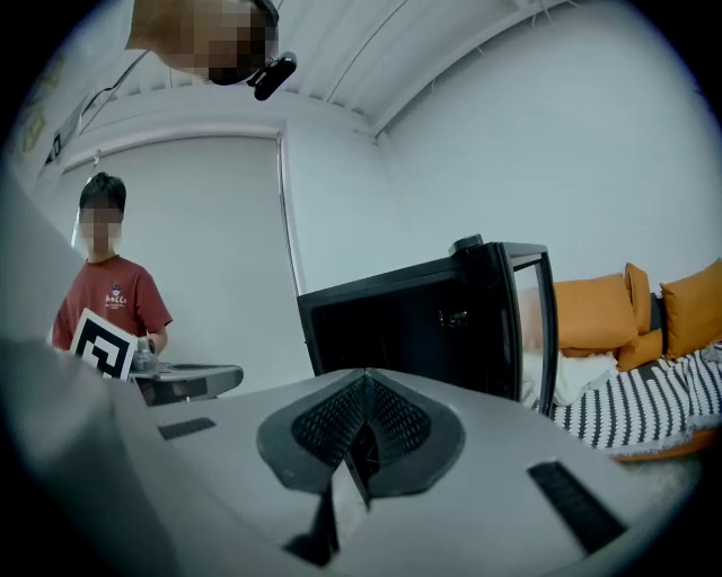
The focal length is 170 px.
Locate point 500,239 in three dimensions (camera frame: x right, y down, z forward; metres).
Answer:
(0.894, -0.308, 0.922)

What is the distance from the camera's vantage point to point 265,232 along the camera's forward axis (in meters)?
1.046

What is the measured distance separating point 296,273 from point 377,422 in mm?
1100

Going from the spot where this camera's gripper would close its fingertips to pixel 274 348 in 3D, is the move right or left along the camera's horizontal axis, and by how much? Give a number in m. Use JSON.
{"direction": "left", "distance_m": 0.538}

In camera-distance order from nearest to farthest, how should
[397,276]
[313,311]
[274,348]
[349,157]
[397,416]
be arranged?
1. [397,416]
2. [397,276]
3. [313,311]
4. [274,348]
5. [349,157]

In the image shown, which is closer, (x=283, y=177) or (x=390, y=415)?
(x=390, y=415)

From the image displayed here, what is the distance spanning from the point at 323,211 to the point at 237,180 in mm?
708

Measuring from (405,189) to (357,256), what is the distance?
0.845m

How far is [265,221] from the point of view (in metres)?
1.054

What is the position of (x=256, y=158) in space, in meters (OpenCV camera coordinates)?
(-0.851, -1.029, 1.050)

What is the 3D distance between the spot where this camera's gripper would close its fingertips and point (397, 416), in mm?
42

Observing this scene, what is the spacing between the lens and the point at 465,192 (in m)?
1.034

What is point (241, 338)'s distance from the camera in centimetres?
85.8

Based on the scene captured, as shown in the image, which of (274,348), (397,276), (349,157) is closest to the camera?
(397,276)

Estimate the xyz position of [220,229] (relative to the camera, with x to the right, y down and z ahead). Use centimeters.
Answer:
(-90.2, -36.3, 87.2)

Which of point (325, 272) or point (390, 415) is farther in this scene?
point (325, 272)

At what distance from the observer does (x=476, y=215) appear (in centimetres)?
101.3

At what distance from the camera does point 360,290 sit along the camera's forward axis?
304mm

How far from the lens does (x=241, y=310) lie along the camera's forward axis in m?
0.888

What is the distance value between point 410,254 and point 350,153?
104.5 cm

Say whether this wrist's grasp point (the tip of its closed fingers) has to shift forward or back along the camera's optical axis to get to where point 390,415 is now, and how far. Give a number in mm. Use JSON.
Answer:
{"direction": "back", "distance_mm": 24}

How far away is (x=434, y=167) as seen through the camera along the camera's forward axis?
1160 millimetres

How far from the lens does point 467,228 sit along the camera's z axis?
1.082 metres

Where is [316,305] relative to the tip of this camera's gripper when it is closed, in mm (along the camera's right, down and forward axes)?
(-92, -12, 250)

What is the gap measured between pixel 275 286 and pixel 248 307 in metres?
0.211

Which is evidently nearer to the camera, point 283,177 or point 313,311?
point 313,311

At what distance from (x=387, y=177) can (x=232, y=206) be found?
1.349 m
